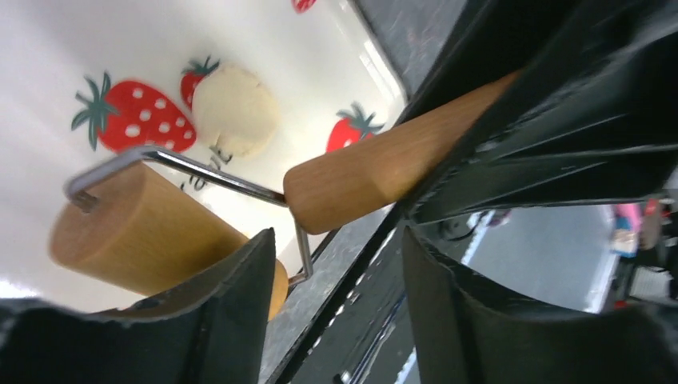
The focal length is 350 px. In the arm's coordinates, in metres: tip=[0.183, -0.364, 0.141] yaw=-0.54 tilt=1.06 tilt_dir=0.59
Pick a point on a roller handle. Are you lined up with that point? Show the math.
Roller handle: at (349, 182)
Where the gripper would land, going straight down: (236, 222)
Offset right in the picture ≈ -0.014 m, after correcting for the viewing angle (in raw pixels, the point is right of the landing spot)
Offset up in the picture ≈ 0.022 m
Picture right, in the arm's axes = (cos(yaw), sin(yaw)) = (cos(-0.54), sin(-0.54)) = (0.858, -0.514)
Picture up, in the arm's axes = (-sin(yaw), cos(yaw)) = (0.514, 0.858)
Move = offset right × picture right + offset up × picture up = -0.014 × (0.858, -0.514) + 0.022 × (0.514, 0.858) = (-0.001, 0.026) m
Goal = tip + move = (0.183, -0.364) + (-0.001, 0.026) = (0.182, -0.338) m
Length of the move = √((-0.001)² + 0.026²) = 0.026 m
Lined up (within 0.02 m)? 0.026 ≥ 0.02, so no
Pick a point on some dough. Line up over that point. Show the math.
Dough: at (236, 108)
Where the gripper would land, going straight down: (236, 222)
Offset right in the picture ≈ -0.008 m
Offset up in the picture ≈ 0.077 m
Picture right, in the arm's axes = (cos(yaw), sin(yaw)) = (cos(-0.54), sin(-0.54)) = (0.858, -0.514)
Picture up, in the arm's axes = (-sin(yaw), cos(yaw)) = (0.514, 0.858)
Move = offset right × picture right + offset up × picture up = -0.008 × (0.858, -0.514) + 0.077 × (0.514, 0.858) = (0.033, 0.070) m
Goal = tip + move = (0.183, -0.364) + (0.033, 0.070) = (0.216, -0.294) m
Length of the move = √(0.033² + 0.070²) = 0.077 m
Already lined up (within 0.02 m)? 0.077 ≥ 0.02, so no
